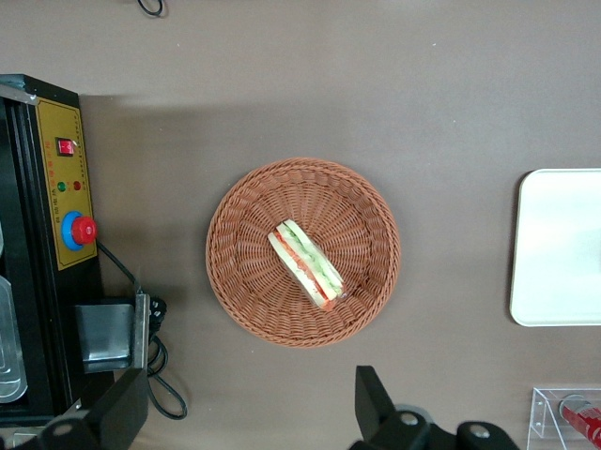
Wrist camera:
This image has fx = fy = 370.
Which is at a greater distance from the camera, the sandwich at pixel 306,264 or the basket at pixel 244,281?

The basket.

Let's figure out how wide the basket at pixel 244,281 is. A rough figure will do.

29 cm.

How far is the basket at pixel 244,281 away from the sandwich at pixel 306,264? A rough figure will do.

14 cm.

